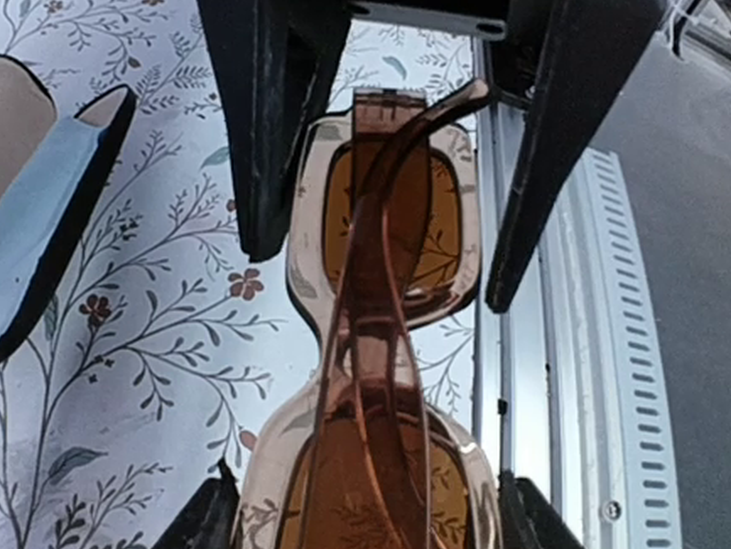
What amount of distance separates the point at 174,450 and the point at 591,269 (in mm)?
267

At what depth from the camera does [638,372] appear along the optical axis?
0.32 m

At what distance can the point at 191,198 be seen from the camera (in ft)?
0.96

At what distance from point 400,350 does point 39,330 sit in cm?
19.6

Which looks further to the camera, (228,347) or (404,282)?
(228,347)

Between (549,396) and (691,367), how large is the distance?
120 mm

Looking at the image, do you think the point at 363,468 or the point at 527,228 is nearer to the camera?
the point at 363,468

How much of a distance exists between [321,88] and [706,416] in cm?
30.9

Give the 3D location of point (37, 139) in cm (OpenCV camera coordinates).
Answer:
(-17.3, -6.8, 26.4)

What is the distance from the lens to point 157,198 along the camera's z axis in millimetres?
286

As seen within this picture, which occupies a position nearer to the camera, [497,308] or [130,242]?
[497,308]

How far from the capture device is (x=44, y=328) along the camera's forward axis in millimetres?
231

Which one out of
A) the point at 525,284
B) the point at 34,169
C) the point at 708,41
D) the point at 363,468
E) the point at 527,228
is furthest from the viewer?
the point at 708,41

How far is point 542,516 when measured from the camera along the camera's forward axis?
0.08 metres

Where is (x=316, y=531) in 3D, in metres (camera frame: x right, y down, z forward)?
(-0.007, 0.039, 0.082)

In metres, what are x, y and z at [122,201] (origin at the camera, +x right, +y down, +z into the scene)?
(-0.126, -0.036, 0.278)

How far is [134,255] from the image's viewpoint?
26.5 centimetres

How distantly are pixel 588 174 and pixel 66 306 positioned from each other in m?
0.36

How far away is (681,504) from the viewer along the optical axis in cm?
27.3

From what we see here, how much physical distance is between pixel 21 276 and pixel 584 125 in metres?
0.21

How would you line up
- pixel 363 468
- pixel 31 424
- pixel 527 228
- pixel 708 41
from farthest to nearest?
pixel 708 41, pixel 31 424, pixel 527 228, pixel 363 468

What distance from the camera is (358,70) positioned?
0.39 m

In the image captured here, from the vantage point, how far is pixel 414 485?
0.288 ft
